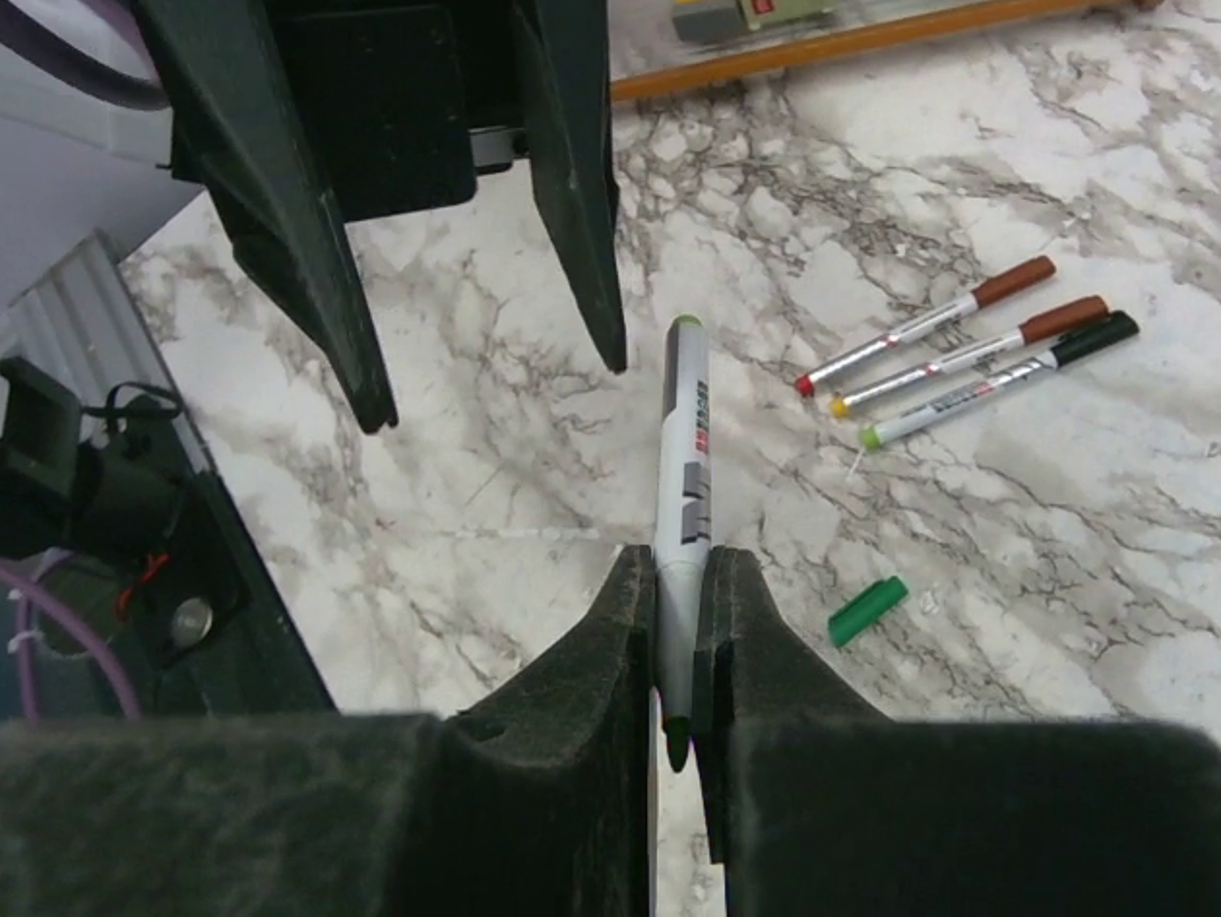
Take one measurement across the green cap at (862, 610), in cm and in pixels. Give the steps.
Real size: about 4.0 cm
Edge pixels: (830, 635), (900, 582)
Size in the image = sqrt((900 - 830)^2 + (635 - 582)^2) = 88 px
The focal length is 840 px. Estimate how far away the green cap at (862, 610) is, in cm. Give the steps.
Depth = focal length * real size / size in the image = 840 * 4.0 / 88 = 38.2 cm
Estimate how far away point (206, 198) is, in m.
0.65
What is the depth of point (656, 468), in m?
0.45
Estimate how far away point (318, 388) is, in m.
0.55
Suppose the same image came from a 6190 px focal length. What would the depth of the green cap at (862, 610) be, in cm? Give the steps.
Depth = focal length * real size / size in the image = 6190 * 4.0 / 88 = 281.4 cm
